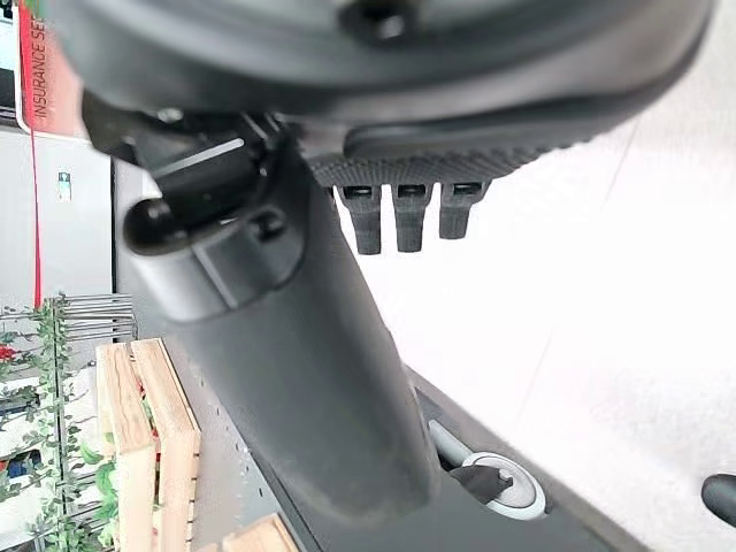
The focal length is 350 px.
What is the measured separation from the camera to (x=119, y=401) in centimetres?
75.9

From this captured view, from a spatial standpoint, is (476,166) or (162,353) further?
(162,353)

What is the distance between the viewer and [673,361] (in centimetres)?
46.6

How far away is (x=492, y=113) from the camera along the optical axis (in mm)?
51

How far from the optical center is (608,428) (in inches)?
20.67

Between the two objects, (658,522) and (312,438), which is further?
(658,522)

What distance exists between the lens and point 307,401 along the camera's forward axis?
0.202 feet

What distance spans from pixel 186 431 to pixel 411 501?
2.586 ft

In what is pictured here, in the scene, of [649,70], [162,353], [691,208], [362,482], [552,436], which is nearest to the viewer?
[649,70]

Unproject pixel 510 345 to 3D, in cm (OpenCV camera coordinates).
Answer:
(26.5, 10.8, 63.2)

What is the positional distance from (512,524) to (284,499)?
1.102 feet

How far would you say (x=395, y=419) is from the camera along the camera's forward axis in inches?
2.83

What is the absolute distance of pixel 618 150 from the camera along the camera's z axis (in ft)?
1.616

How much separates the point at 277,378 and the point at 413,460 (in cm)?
3.9

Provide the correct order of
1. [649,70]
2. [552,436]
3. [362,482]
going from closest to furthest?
[649,70], [362,482], [552,436]

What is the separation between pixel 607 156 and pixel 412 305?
0.453 m

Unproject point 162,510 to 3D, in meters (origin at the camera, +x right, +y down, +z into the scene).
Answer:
(-0.424, 0.470, 0.724)

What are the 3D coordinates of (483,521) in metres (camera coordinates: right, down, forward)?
(0.174, 0.346, 0.507)

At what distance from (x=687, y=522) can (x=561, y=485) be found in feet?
0.534

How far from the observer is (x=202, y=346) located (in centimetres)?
5.7

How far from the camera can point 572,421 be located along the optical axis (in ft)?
1.843

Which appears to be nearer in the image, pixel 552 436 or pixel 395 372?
pixel 395 372

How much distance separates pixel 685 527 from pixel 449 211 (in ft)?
2.051
